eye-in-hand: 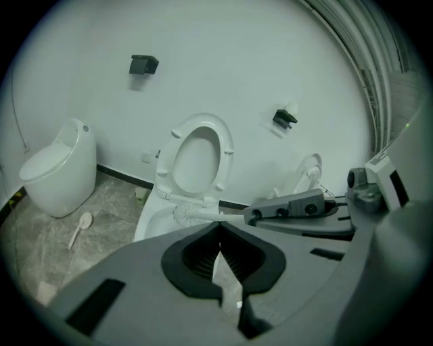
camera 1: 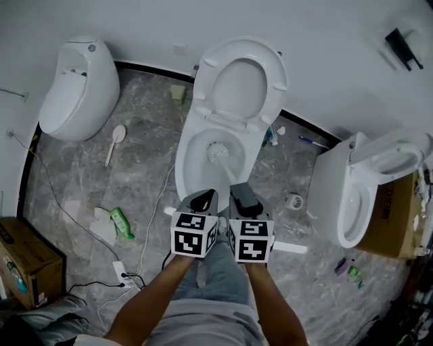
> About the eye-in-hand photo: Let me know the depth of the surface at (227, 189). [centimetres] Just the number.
104.3
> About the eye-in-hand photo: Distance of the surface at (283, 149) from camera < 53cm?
no
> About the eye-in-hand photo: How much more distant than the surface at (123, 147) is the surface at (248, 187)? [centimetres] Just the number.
35.0
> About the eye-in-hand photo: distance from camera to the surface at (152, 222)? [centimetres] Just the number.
37.7
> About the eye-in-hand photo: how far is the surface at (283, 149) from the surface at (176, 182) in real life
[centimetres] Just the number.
95.3
